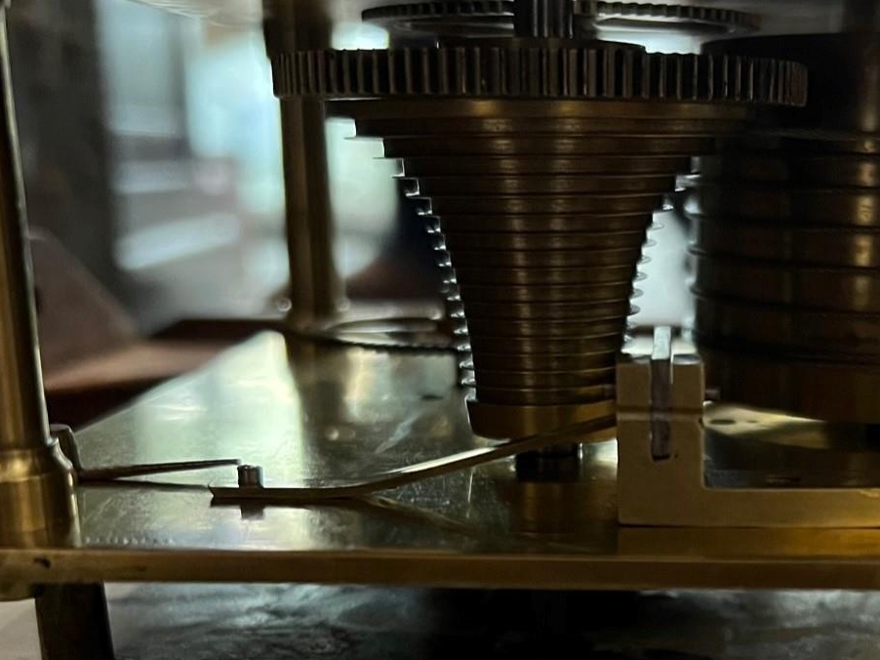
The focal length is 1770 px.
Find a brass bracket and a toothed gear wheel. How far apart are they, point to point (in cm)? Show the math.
Brass bracket: pixel (707, 493), depth ≈ 14.1 cm
Toothed gear wheel: pixel (540, 75), depth ≈ 14.2 cm
Difference across the image ≈ 3.6 cm
Depth difference = 14.2 - 14.1 = 0.1 cm
Straight-line distance = √(difference across the image² + depth difference²) = √(3.6² + 0.1²) = 3.6 cm
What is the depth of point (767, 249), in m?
0.161
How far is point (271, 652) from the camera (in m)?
0.162
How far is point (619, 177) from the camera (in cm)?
14.9
